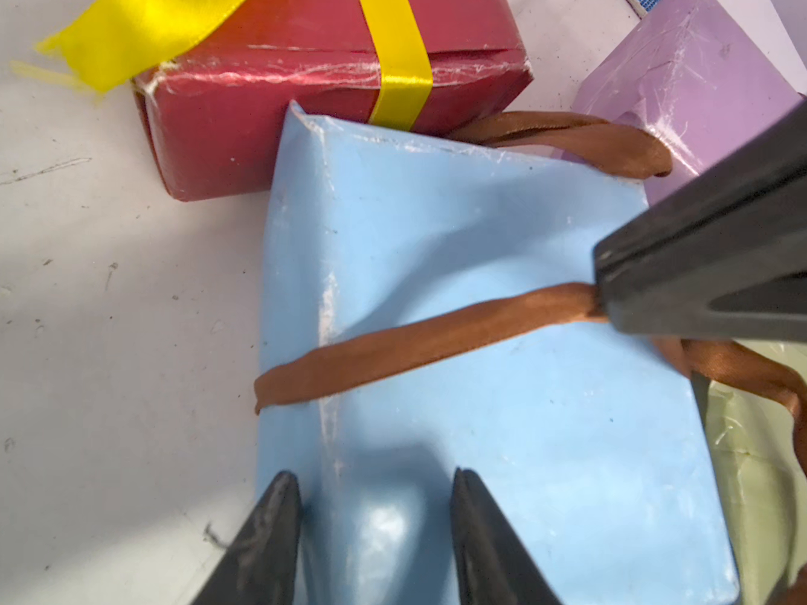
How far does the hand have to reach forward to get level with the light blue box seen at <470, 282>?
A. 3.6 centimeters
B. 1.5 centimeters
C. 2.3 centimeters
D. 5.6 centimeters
A. 3.6 centimeters
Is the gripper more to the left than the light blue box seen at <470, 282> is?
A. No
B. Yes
B. Yes
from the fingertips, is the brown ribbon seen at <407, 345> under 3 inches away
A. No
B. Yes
B. Yes
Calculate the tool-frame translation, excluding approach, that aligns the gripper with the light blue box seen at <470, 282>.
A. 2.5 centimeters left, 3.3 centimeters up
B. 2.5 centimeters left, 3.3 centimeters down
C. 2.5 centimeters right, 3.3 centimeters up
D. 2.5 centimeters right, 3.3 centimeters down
C. 2.5 centimeters right, 3.3 centimeters up
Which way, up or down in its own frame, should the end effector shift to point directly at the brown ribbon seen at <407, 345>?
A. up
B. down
A. up
